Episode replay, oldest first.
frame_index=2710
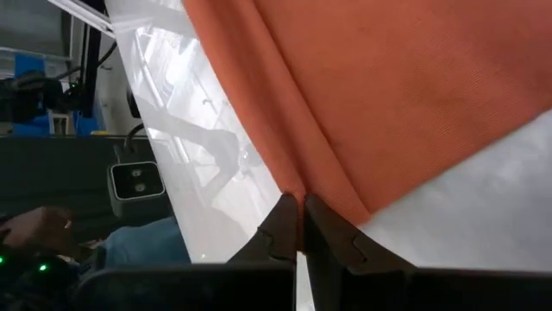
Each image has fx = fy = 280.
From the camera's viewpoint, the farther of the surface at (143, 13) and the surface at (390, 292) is the surface at (143, 13).
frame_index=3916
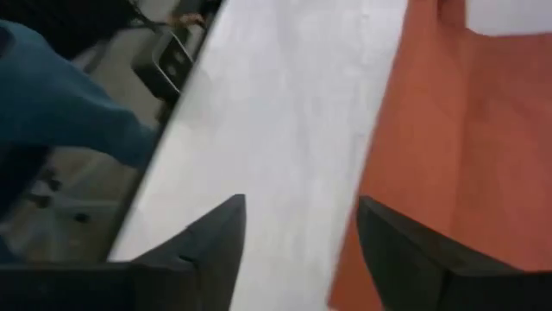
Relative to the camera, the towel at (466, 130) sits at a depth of 18.9 centimeters.
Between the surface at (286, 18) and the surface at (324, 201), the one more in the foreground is the surface at (324, 201).
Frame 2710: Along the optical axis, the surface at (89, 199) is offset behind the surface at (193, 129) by 155.2 centimeters.
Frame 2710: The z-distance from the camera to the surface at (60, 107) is 60.9 centimeters.
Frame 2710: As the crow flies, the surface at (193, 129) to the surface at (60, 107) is 56.4 centimeters.
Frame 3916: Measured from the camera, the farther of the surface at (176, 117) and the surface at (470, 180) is the surface at (176, 117).
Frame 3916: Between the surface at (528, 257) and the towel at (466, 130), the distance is 8.4 centimeters.
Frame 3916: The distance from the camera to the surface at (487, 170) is 17.2 centimeters.
